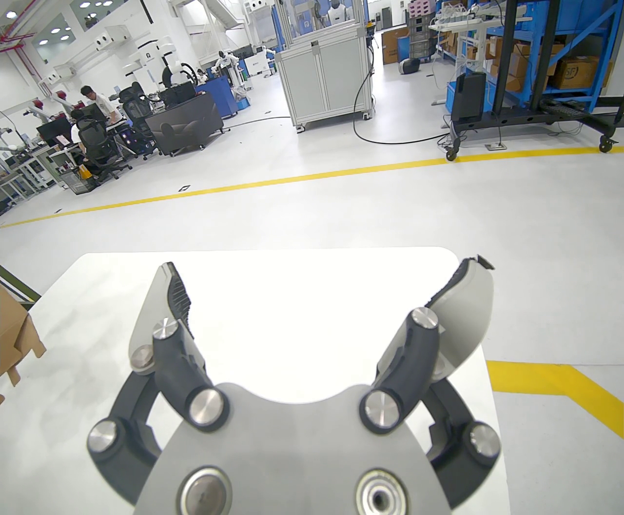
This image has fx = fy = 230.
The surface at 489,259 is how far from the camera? Around 3.4 ft
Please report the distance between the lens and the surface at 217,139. Around 11.8 ft
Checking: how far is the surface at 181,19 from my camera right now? Around 16.6 ft
